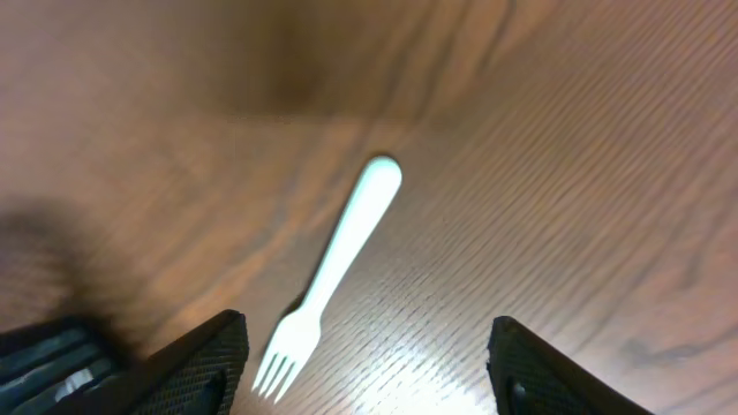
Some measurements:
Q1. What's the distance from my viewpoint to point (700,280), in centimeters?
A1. I'd estimate 22.2 cm.

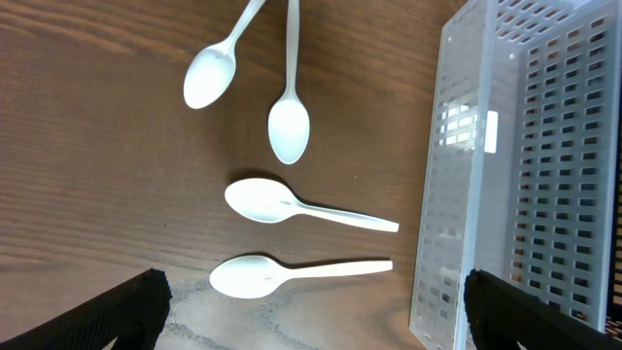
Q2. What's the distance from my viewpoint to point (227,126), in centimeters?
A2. I'd estimate 28.2 cm.

